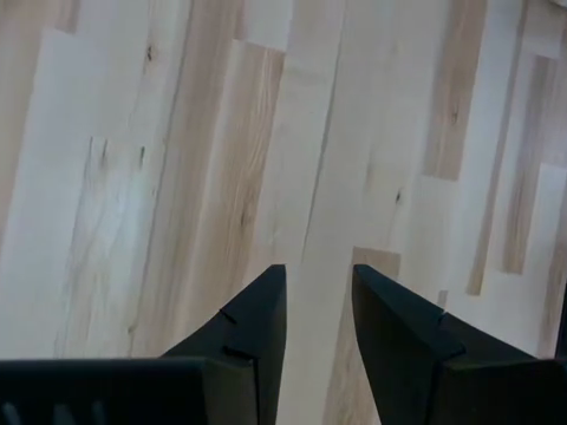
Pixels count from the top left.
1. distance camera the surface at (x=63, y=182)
27.8 centimeters
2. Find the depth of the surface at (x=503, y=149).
36.0 centimeters
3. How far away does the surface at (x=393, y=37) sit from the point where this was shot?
33.4 centimeters
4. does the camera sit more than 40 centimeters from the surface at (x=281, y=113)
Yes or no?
no
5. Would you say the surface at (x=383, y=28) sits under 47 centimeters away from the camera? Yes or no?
yes
